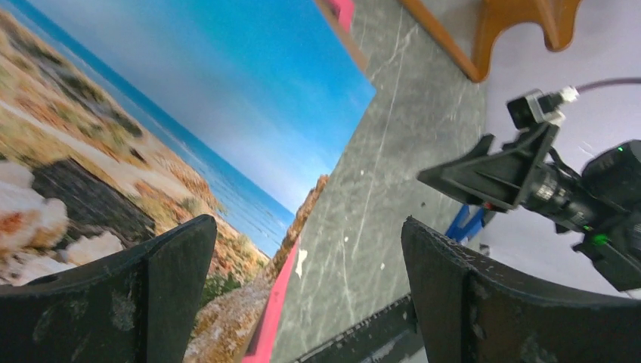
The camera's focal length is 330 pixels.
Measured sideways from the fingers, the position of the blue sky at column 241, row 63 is 6.5 centimetres to the left.
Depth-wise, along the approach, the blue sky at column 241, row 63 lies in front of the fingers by 18.4 centimetres.
